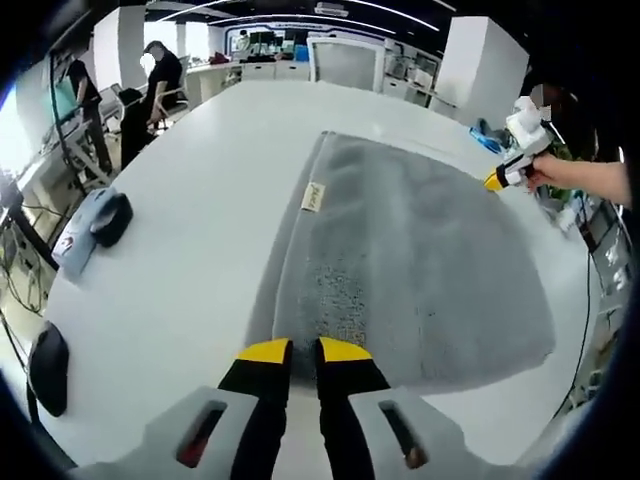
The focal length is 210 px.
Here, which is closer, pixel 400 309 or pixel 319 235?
pixel 400 309

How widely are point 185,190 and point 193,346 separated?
17.2 centimetres

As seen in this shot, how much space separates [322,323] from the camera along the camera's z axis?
0.420 ft

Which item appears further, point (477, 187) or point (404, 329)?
point (477, 187)

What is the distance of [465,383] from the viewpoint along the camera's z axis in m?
0.103

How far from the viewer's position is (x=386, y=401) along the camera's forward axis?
0.053 metres

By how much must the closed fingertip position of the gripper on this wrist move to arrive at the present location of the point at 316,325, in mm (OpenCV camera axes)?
(5, 1, 2)

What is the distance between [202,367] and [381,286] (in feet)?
0.457

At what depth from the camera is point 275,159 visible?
0.256 m

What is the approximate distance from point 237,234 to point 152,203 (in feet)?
0.410

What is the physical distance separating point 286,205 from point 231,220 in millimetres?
55

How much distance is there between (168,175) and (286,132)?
0.199m

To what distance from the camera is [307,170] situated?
9.69 inches

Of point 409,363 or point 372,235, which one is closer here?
point 409,363

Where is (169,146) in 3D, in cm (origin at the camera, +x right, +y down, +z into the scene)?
(-24.6, -16.6, 27.4)

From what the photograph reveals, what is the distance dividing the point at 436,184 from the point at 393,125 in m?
0.269

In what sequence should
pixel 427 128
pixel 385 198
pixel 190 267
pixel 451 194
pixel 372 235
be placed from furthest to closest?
1. pixel 427 128
2. pixel 451 194
3. pixel 385 198
4. pixel 372 235
5. pixel 190 267

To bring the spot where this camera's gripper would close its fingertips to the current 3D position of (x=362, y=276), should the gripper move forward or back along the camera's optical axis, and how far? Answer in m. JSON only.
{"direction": "forward", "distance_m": 0.032}

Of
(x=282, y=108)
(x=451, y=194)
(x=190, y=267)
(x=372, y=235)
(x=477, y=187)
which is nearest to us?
(x=190, y=267)

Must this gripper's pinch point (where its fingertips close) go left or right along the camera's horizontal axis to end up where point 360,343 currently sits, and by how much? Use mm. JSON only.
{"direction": "right", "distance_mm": 34}

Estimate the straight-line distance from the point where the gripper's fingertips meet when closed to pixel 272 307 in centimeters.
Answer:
2.9

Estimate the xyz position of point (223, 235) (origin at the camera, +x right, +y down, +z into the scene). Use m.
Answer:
(-0.077, -0.007, 0.172)

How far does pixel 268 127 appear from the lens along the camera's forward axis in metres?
0.327

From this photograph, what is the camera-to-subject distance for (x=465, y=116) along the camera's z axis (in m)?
2.117

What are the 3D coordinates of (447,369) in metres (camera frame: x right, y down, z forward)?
(0.100, 0.093, 0.112)

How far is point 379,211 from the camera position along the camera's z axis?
204mm

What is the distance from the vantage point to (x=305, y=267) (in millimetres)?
156
